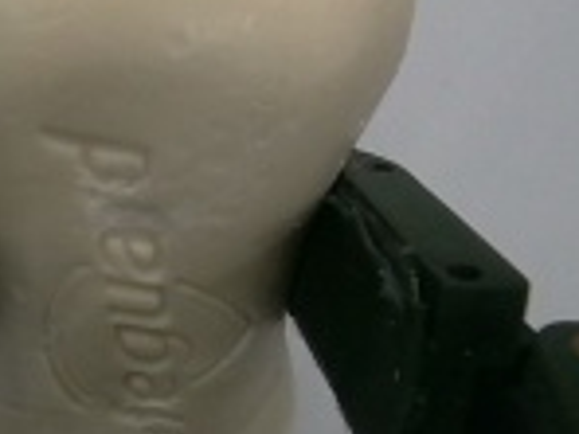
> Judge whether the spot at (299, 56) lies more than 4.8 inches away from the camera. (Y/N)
N.
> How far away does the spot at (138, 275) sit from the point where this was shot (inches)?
Roughly 3.6 inches.
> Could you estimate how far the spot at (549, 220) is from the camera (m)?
Roughly 0.175 metres.
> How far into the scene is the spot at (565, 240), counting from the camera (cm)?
Roughly 17.5 centimetres.
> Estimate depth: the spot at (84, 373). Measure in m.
Roughly 0.096 metres.
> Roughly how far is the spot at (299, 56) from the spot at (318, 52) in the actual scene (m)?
Roughly 0.002 metres.
